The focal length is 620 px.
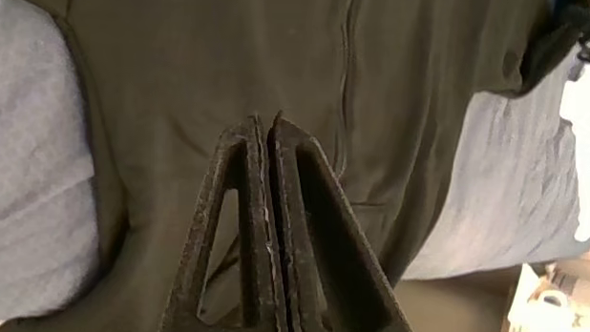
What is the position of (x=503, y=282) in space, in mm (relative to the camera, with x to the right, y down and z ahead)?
(434, 247, 1397)

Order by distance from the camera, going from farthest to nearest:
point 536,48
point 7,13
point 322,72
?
1. point 536,48
2. point 322,72
3. point 7,13

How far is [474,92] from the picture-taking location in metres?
0.728

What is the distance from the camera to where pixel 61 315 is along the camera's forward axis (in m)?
0.383

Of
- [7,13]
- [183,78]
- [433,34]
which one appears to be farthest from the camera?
[433,34]

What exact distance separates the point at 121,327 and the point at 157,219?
0.303 ft

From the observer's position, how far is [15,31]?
273mm

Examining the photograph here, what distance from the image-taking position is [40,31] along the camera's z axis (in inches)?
11.18

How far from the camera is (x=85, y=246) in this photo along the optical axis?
35.7 centimetres

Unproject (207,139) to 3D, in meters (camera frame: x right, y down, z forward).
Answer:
(-0.053, -0.016, 0.375)

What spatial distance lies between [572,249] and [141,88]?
1283mm

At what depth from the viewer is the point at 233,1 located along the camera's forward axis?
38.1 centimetres

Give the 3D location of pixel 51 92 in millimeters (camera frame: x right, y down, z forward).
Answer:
(-121, -37, 297)

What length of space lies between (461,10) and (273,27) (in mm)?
305

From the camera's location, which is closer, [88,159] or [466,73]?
[88,159]

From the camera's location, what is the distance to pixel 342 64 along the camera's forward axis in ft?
1.647

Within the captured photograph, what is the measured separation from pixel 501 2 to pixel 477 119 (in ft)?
0.530

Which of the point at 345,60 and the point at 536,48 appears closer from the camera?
the point at 345,60

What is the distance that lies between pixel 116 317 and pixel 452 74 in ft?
1.446

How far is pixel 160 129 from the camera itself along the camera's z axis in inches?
13.49

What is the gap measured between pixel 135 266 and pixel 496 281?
118.3 centimetres

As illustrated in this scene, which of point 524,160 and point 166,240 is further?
point 524,160

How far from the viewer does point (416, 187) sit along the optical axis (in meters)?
0.638
